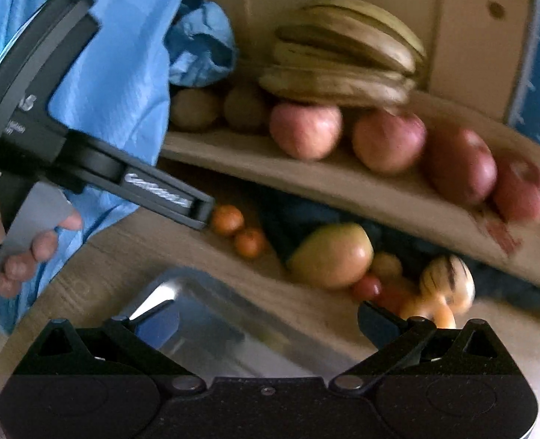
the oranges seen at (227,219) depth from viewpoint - 0.27 meters
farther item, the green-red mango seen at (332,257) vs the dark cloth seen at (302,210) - The dark cloth
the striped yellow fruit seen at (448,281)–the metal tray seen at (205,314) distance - 0.20 meters
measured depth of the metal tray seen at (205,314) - 0.22 meters
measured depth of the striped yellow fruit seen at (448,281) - 0.19 meters
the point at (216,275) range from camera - 0.25 meters
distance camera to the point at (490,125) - 0.20 meters
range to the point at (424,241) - 0.21 meters
